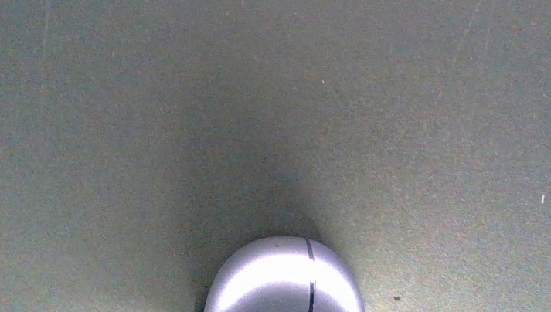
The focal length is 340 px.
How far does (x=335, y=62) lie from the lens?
10.6 centimetres

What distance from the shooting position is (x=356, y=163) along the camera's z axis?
0.109m

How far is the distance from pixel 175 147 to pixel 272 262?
0.046 m

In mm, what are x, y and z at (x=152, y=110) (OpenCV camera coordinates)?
(-37, -14, 103)

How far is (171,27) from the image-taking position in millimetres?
102

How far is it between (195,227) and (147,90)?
4.5 centimetres

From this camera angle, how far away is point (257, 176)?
4.21 inches

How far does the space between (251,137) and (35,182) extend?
0.217 ft

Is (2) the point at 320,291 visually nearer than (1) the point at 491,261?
Yes

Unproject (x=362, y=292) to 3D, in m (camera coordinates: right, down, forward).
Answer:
(0.029, 0.046, 0.112)

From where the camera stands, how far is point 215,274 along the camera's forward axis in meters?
0.108

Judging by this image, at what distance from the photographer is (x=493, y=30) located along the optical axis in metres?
0.109

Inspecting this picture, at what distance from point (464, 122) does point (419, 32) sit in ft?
0.111

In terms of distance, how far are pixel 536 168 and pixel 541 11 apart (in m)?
0.054

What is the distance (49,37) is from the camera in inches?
3.91

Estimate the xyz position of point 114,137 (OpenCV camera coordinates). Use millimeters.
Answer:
(-49, -6, 103)

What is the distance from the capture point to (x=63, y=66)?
100mm

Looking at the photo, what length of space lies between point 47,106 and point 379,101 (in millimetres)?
102

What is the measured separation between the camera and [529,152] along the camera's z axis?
0.114m
